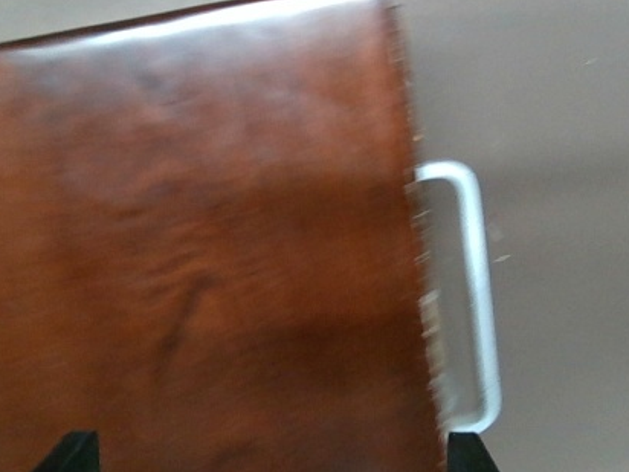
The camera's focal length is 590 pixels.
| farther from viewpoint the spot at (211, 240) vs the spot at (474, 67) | spot at (474, 67) |
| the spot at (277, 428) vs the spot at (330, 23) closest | spot at (330, 23) |
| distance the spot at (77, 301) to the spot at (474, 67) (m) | 0.331 |
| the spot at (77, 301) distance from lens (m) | 0.271 |
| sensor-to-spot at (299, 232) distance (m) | 0.264 |
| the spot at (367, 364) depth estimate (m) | 0.281 |
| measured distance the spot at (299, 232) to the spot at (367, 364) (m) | 0.072 |
